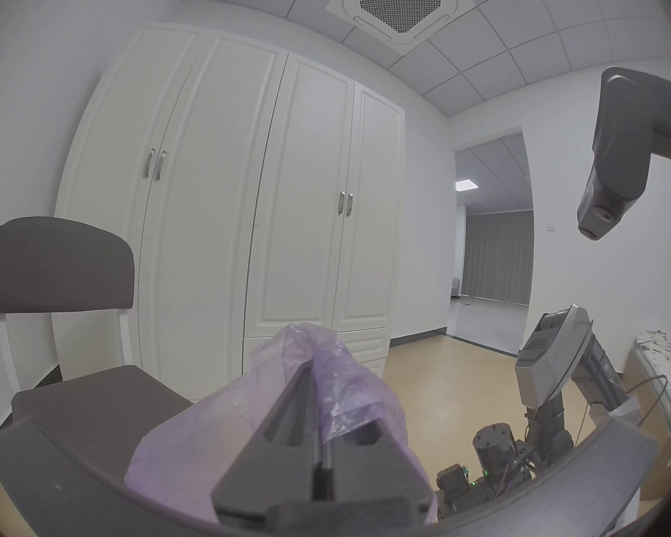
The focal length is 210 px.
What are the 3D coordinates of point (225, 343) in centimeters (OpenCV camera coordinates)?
(-42.2, 29.4, 73.1)

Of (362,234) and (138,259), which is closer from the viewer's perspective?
(138,259)

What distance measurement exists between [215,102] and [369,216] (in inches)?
34.04

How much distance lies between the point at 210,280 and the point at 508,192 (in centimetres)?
629.7

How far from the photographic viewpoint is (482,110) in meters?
1.896

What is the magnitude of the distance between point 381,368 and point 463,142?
2802mm

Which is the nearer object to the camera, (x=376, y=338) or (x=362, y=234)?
(x=362, y=234)

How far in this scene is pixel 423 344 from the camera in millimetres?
2133

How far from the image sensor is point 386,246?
111.1 cm

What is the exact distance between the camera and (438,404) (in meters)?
1.090

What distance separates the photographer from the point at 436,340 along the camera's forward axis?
2284 mm

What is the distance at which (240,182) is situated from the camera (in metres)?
0.710

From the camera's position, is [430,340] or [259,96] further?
[430,340]

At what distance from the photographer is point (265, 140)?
2.419 ft

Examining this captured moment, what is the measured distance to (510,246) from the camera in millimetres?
4833

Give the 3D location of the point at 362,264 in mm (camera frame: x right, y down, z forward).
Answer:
(132, -20, 1038)

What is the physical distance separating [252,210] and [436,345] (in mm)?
2228

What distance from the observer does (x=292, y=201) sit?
2.701 feet

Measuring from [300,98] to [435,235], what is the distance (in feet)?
6.469

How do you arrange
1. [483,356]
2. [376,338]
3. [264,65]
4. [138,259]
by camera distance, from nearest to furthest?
[138,259], [264,65], [376,338], [483,356]

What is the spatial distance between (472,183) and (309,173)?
16.649ft

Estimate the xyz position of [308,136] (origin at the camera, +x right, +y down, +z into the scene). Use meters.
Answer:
(-0.115, -0.585, 0.829)

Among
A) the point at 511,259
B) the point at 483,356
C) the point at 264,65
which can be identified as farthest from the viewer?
the point at 511,259
